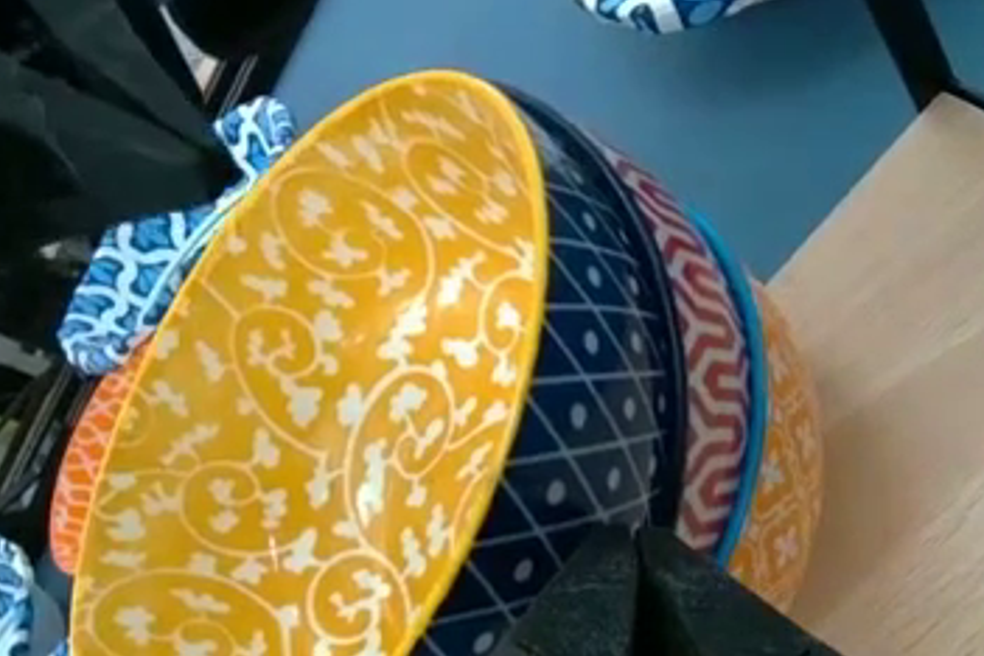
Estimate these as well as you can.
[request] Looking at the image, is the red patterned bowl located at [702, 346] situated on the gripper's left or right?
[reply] The answer is right.
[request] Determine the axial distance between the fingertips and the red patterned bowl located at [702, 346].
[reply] 2.6 centimeters more.
